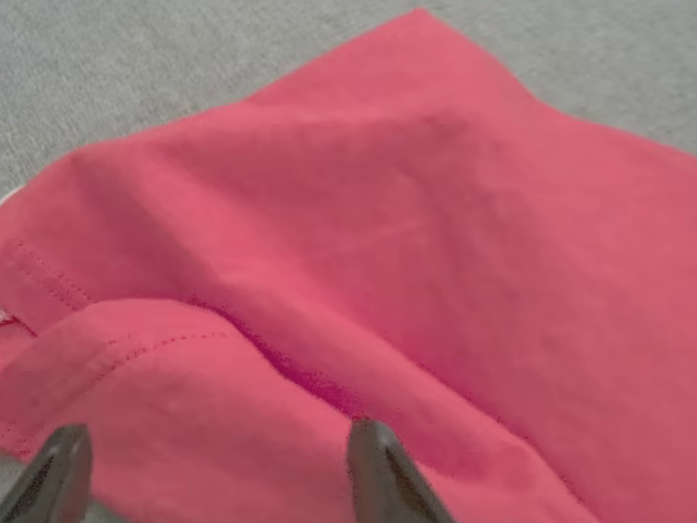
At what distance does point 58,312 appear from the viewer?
0.158 meters

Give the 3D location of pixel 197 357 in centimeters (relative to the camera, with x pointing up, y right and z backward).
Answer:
(-2.0, -3.2, -13.3)

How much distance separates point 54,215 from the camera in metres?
0.166

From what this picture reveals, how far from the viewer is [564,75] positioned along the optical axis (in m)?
0.250

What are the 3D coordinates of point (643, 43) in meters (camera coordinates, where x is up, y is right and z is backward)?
(0.075, 0.102, -0.268)

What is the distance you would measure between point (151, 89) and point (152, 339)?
12.3 centimetres

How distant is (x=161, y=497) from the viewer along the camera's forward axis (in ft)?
0.422

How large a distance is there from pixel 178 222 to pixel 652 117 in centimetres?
16.5

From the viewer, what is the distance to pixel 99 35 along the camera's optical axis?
24.5cm

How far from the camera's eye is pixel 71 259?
162mm

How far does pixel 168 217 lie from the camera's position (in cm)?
15.7

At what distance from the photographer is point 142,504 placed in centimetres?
12.9

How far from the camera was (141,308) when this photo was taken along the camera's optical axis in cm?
14.3

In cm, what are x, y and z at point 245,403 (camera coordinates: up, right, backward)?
(-2.9, -2.1, -12.9)

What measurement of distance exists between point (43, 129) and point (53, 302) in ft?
0.276

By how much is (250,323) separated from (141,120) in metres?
0.106
